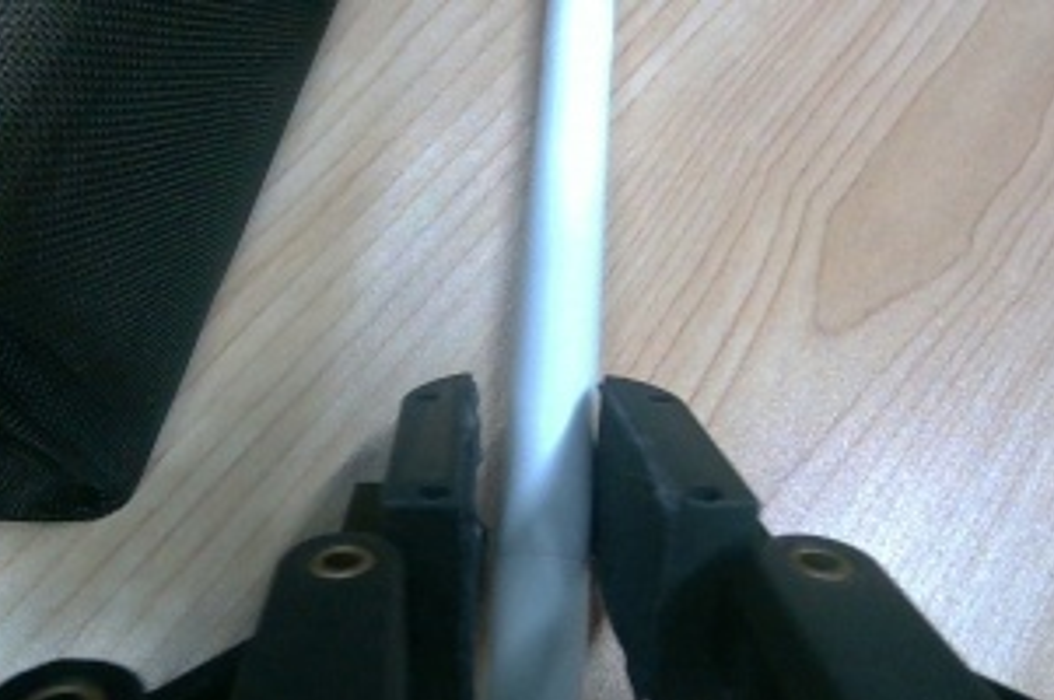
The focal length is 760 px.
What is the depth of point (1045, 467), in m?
0.117
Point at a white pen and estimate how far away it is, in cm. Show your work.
Pixel: (558, 351)
Edges: (512, 395), (593, 400)
Span in pixels = sqrt((593 - 512)^2 + (400 - 395)^2) = 81 px
Actual span ≈ 1.0 cm
Distance from the camera = focal length * actual span / span in pixels = 760 * 1.0 / 81 = 9.4 cm
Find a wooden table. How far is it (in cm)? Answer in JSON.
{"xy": [950, 264], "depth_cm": 13.0}
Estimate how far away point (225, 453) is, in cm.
11.4
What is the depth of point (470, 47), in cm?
14.5
